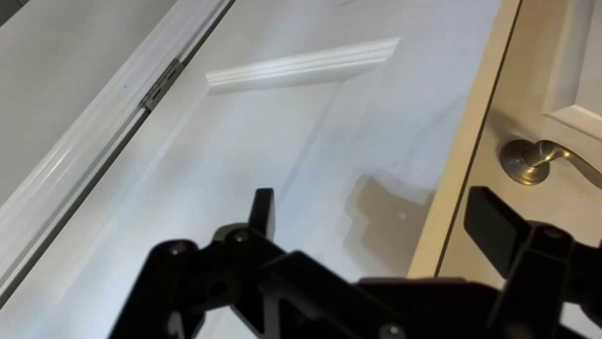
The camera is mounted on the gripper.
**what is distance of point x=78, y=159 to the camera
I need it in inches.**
~19 in

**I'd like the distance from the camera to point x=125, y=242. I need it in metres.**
~0.37 m

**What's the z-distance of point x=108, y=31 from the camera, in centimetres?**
~60 cm

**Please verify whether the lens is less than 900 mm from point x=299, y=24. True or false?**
true

